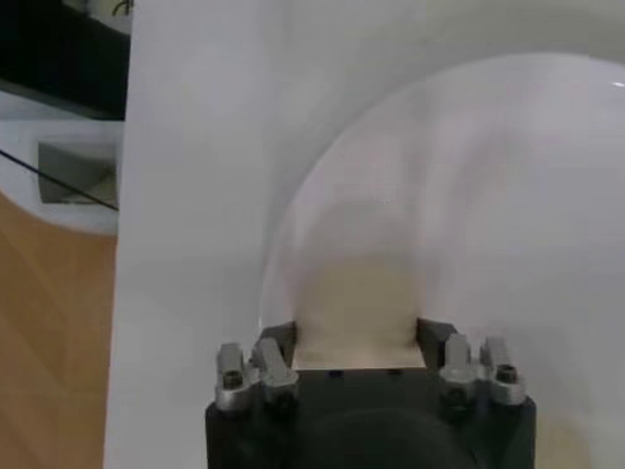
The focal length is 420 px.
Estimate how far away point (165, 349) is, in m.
0.273
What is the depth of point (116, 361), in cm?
27.6
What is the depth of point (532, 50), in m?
0.264
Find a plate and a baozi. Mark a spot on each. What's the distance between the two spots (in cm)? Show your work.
Plate: pixel (536, 217), depth ≈ 25.0 cm
Baozi: pixel (357, 306), depth ≈ 25.2 cm
Difference in the image plane ≈ 11.9 cm
Depth difference = 25.2 − 25.0 = 0.2 cm
Total distance = √(difference in the image plane² + depth difference²) = √(11.9² + 0.2²) = 11.9 cm
